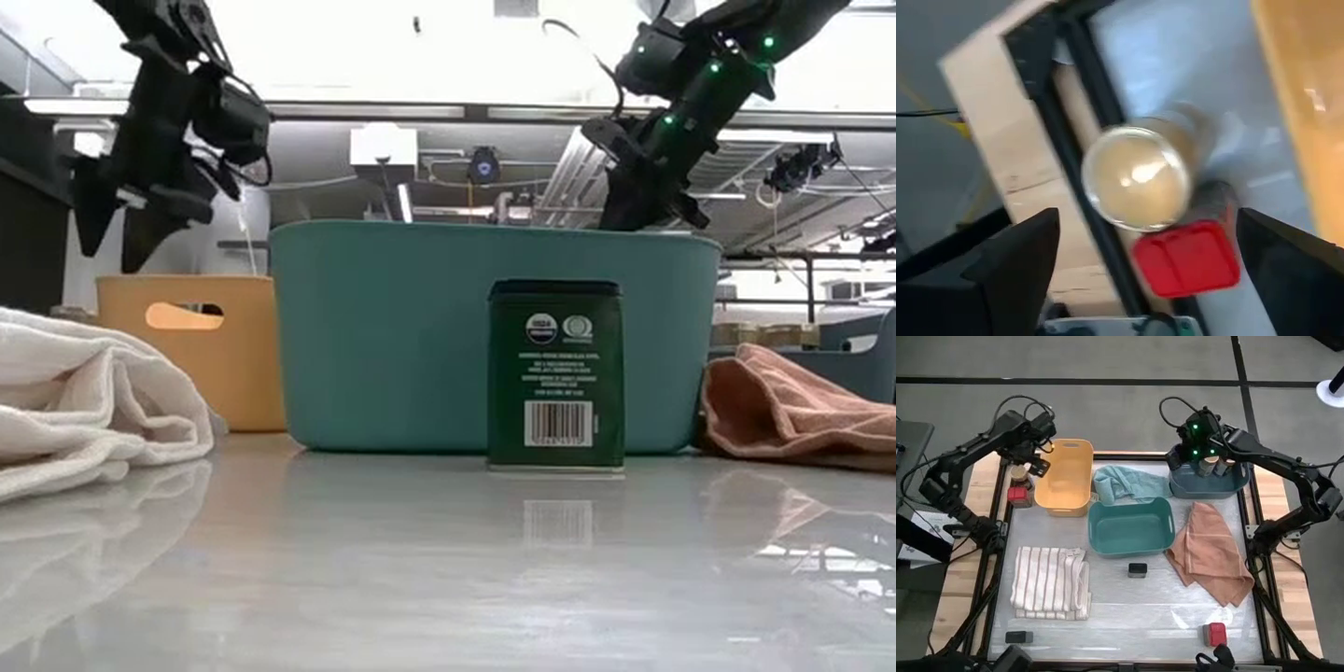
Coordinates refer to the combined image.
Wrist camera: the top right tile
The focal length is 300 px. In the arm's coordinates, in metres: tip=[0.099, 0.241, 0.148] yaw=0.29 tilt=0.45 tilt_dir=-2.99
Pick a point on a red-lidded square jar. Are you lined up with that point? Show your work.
Red-lidded square jar: at (1186, 258)
Where the gripper would land: (1184, 184)
Offset right in the image ≈ -0.001 m
Offset up in the image ≈ -0.053 m
Image right, in the arm's axes = (cos(yaw), sin(yaw)) = (cos(0.29), sin(0.29)) = (0.958, 0.286)
Image up, in the arm's axes = (-sin(yaw), cos(yaw)) = (-0.286, 0.958)
Move = offset right · image right + offset up · image up = -0.001 · (0.958, 0.286) + (-0.053) · (-0.286, 0.958) = (0.014, -0.051) m
New position = tip + move = (0.099, 0.241) + (0.014, -0.051) = (0.113, 0.190) m
Distance to move = √(0.014² + (-0.051)²) = 0.053 m
Lined up (within 0.02 m)? 0.053 ≥ 0.02, so no
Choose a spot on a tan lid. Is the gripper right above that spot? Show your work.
Tan lid: at (1136, 178)
Where the gripper would land: (1184, 184)
Offset right in the image ≈ -0.025 m
Offset up in the image ≈ 0.001 m
Image right, in the arm's axes = (cos(yaw), sin(yaw)) = (cos(0.29), sin(0.29)) = (0.958, 0.286)
Image up, in the arm's axes = (-sin(yaw), cos(yaw)) = (-0.286, 0.958)
Move = offset right · image right + offset up · image up = -0.025 · (0.958, 0.286) + 0.001 · (-0.286, 0.958) = (-0.024, -0.006) m
New position = tip + move = (0.099, 0.241) + (-0.024, -0.006) = (0.075, 0.235) m
Distance to move = √((-0.024)² + (-0.006)²) = 0.025 m
Lined up (within 0.02 m)? 0.025 ≥ 0.02, so no
